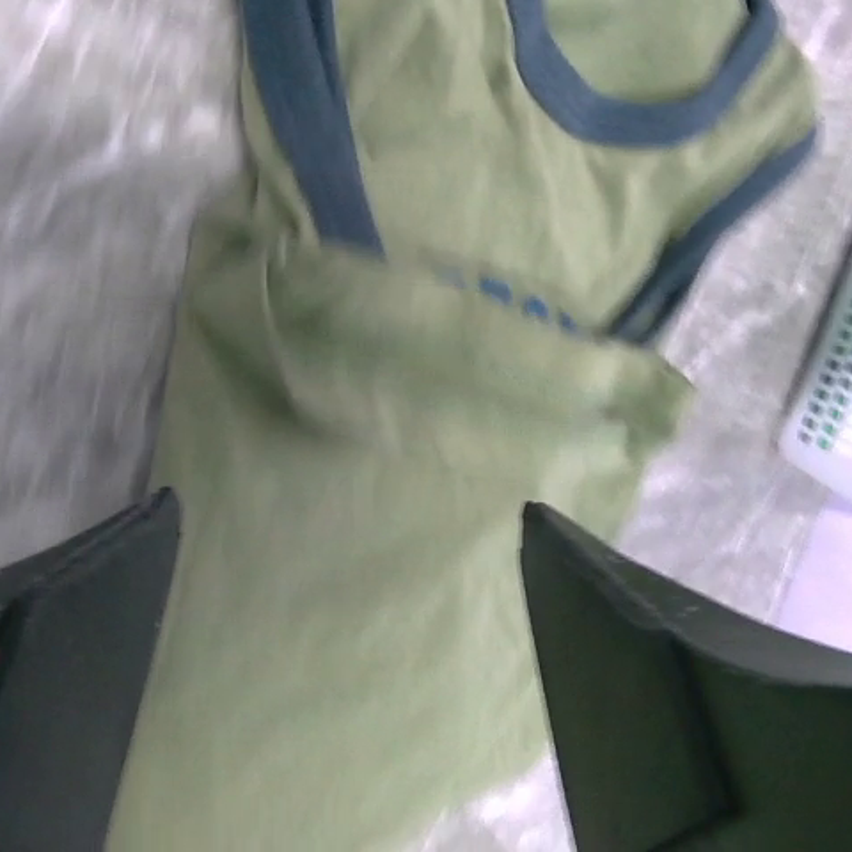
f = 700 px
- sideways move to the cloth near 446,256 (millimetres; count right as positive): 28
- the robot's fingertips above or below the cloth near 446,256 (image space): below
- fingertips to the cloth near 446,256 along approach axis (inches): 4.5
